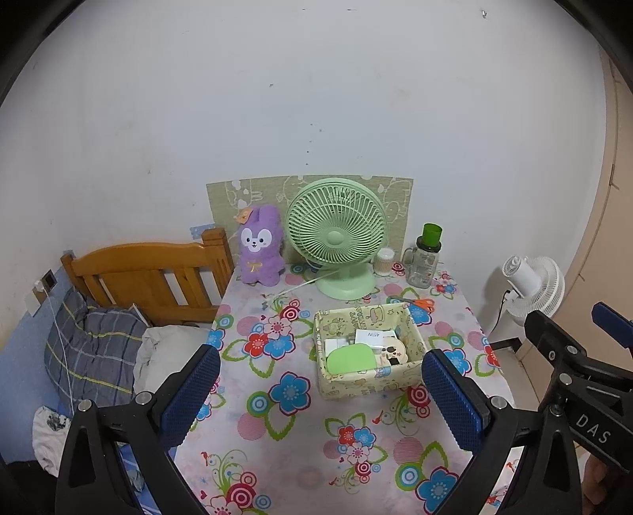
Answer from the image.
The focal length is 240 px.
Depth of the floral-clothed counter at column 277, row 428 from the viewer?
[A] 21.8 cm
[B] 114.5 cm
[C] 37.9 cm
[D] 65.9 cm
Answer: C
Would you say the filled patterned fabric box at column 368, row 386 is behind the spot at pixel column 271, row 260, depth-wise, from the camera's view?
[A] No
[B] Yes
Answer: A
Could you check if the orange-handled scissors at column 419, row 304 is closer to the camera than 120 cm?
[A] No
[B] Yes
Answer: B
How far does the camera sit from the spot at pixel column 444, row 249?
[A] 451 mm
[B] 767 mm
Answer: B
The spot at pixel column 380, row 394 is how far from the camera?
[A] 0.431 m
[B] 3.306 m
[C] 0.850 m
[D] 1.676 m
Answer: A
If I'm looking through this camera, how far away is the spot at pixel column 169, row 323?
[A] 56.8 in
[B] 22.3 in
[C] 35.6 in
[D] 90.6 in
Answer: C
